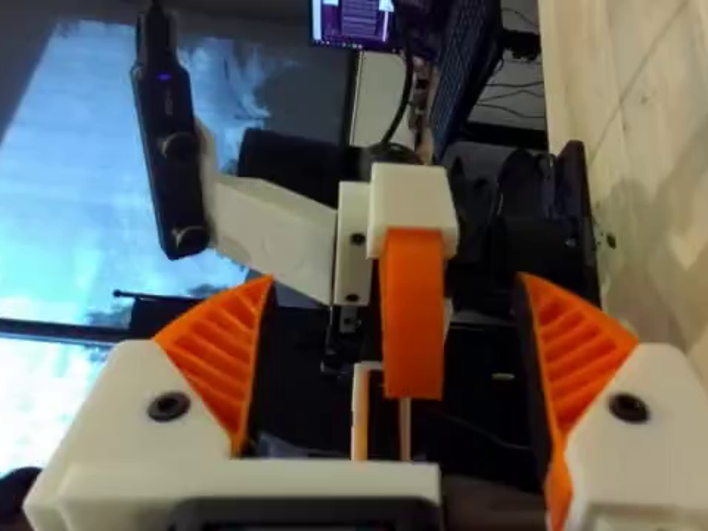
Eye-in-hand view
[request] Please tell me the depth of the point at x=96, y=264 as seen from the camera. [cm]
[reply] 248.0 cm
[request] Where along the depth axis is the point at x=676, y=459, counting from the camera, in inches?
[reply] 3.8 in
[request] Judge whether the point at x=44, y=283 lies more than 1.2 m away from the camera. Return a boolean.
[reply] True
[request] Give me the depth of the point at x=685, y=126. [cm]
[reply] 30.4 cm
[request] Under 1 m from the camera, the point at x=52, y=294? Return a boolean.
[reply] False
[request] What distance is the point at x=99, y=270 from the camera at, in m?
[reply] 2.475 m
